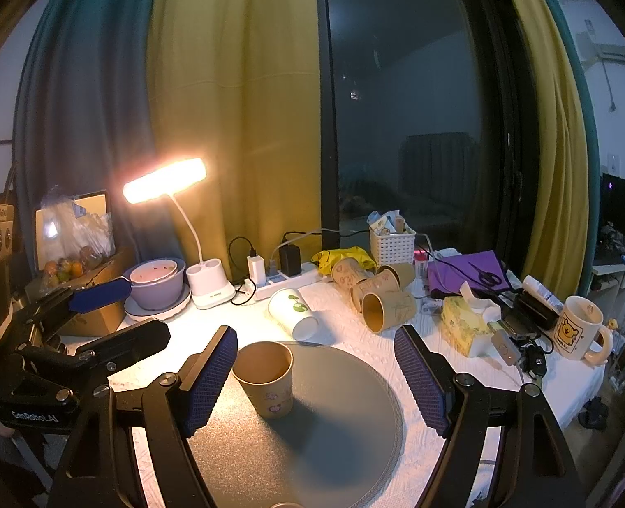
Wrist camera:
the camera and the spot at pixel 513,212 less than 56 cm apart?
No
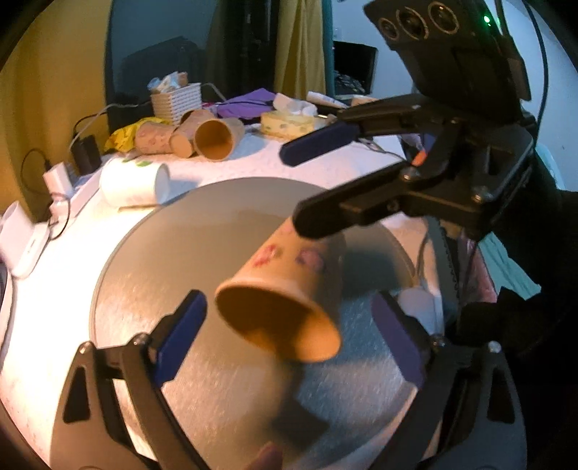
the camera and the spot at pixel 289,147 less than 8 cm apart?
No
